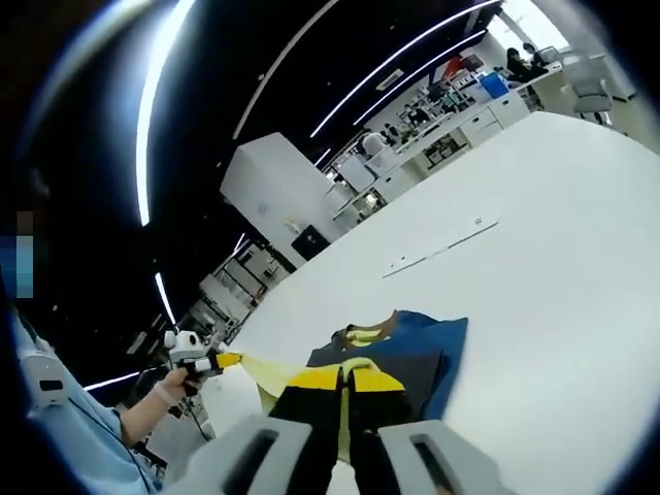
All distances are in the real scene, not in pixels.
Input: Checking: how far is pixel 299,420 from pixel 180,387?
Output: I get 17.9 in.
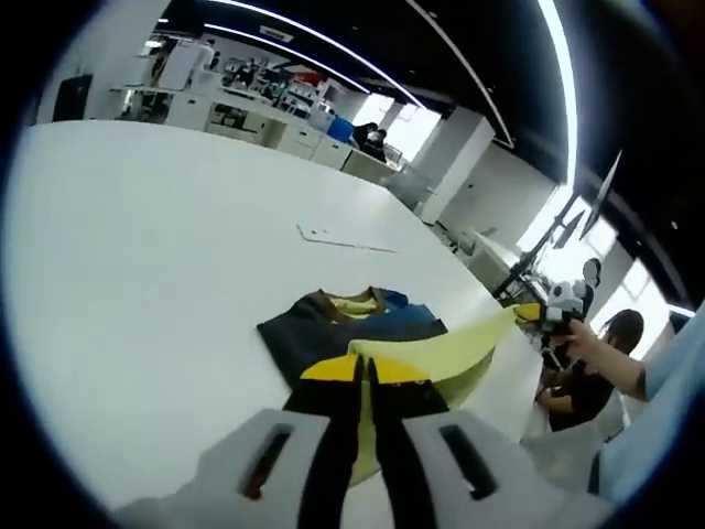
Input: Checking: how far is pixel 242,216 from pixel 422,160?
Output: I get 177.4 in.
